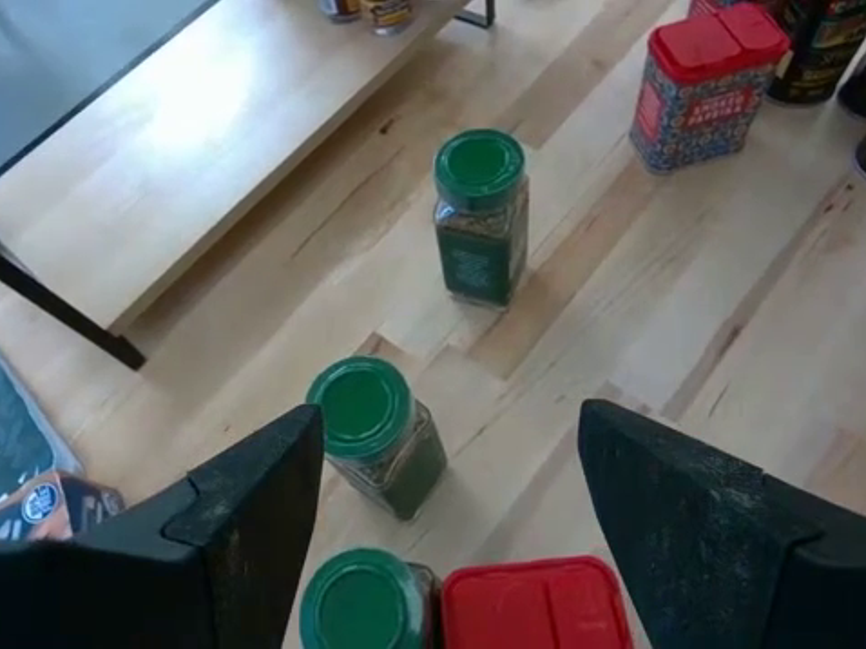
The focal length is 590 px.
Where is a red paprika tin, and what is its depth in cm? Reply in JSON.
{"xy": [714, 51], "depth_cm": 32.7}
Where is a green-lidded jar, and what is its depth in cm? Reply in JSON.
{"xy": [383, 446], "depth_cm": 22.9}
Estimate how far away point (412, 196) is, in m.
0.425
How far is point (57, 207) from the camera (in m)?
0.425
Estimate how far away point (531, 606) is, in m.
0.214
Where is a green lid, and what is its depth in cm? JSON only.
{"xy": [359, 392], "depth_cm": 24.0}
